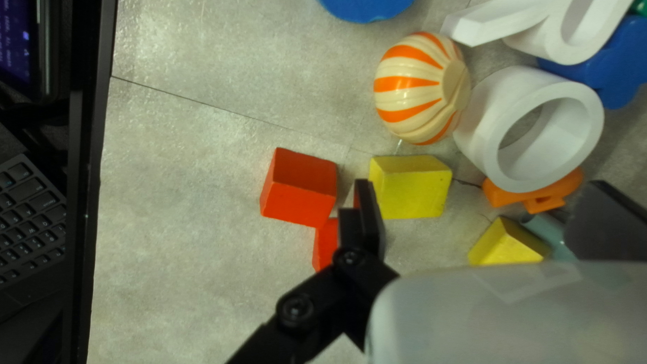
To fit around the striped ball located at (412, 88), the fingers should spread 0.048m.
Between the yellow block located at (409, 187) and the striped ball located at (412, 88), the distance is 0.062m.
